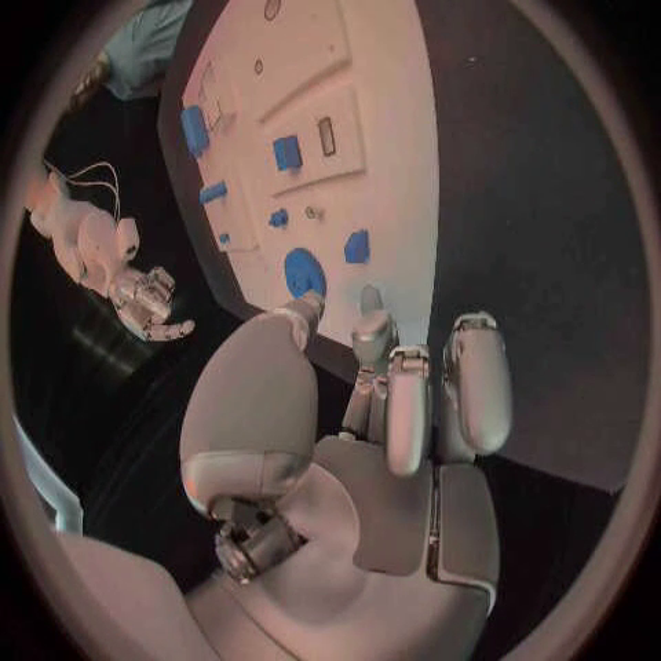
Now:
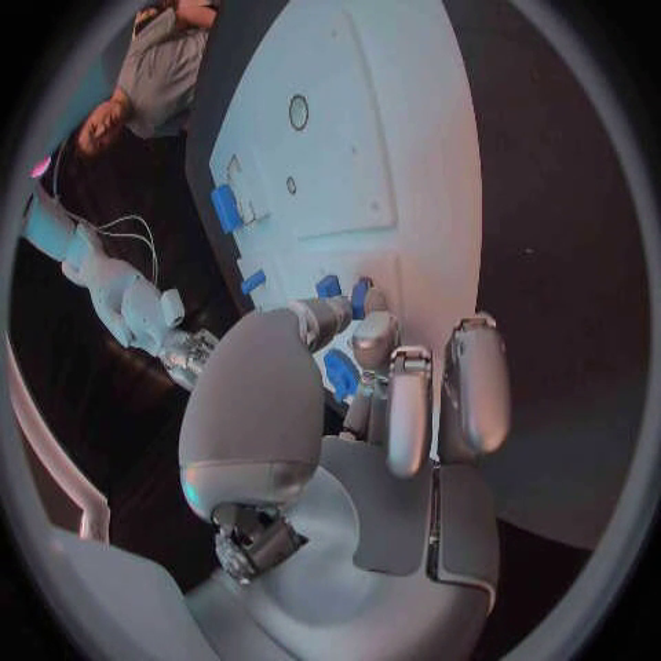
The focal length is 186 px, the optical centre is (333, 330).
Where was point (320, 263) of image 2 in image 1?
[280, 135]
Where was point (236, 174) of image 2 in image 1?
[207, 82]
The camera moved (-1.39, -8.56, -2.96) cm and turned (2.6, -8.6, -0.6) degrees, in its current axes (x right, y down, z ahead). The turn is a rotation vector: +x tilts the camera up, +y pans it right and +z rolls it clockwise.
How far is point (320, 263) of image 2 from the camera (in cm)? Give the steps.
Match in image 1: (280, 135)
Lens distortion: too large to triangulate
Estimated depth: about 17.2 cm
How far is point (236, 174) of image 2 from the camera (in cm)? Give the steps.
Match in image 1: (207, 82)
Lens distortion: too large to triangulate
Estimated depth: about 17.4 cm
